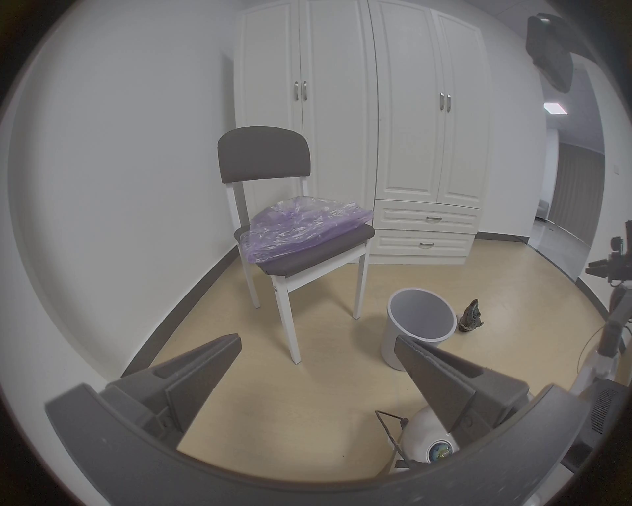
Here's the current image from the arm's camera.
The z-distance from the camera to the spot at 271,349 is 62 cm.
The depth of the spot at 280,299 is 41 cm.
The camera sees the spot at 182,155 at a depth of 68 cm.
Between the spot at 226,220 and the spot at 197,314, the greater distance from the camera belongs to the spot at 226,220.
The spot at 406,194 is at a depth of 89 cm.
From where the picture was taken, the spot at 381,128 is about 74 cm away.
